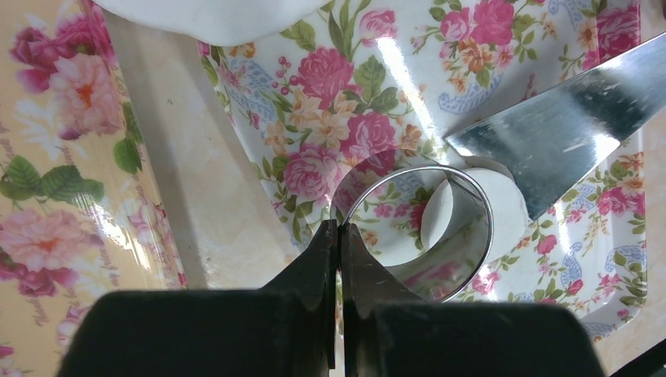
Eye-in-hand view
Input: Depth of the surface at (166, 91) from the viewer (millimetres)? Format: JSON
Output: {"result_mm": 149}
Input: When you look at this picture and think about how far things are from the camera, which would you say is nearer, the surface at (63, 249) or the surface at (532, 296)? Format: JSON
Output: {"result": "surface at (63, 249)"}
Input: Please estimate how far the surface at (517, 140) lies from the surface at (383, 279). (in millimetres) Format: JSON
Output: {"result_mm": 136}
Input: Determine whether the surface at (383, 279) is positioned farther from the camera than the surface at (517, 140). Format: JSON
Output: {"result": false}
